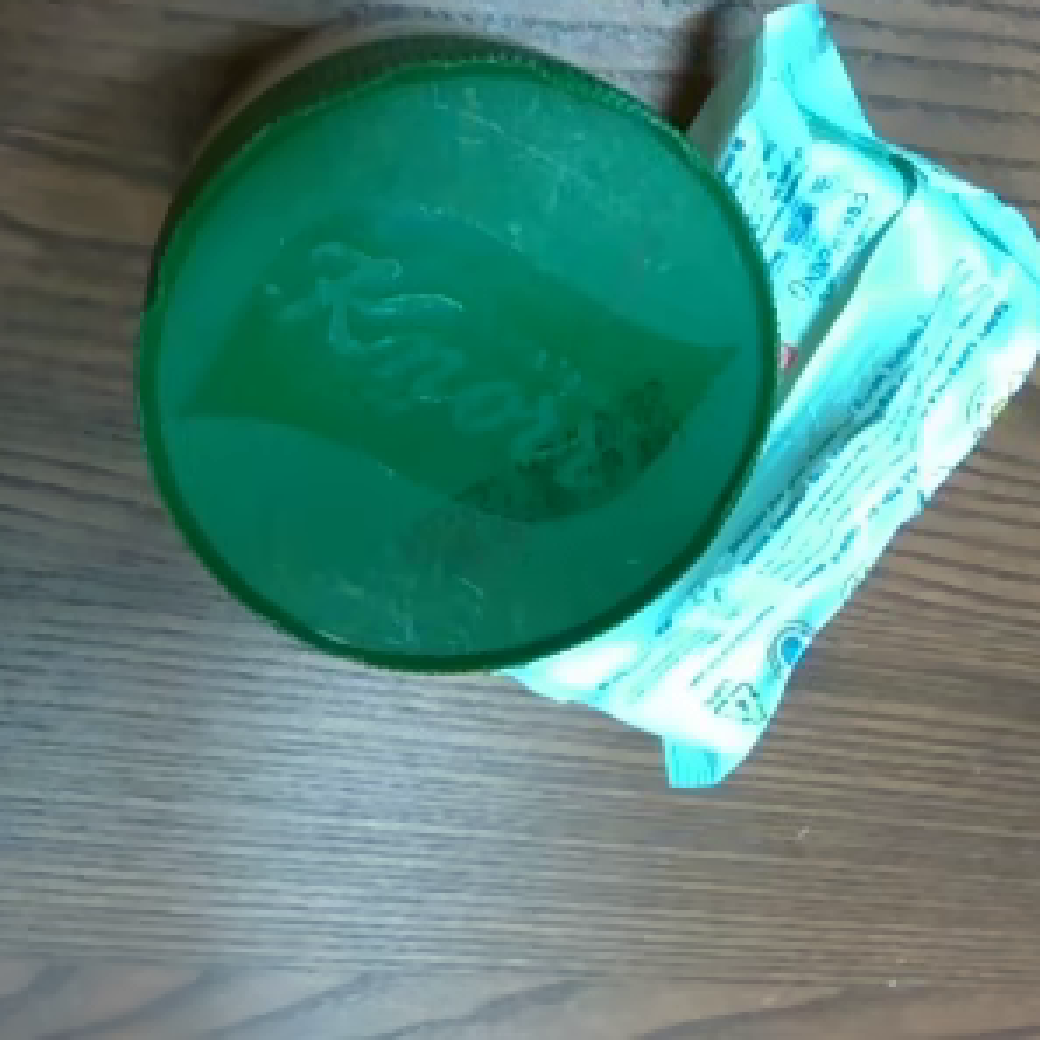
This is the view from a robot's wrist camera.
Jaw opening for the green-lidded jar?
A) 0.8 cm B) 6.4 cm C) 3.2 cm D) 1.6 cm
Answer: B
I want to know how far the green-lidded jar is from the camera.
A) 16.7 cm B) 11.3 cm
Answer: B
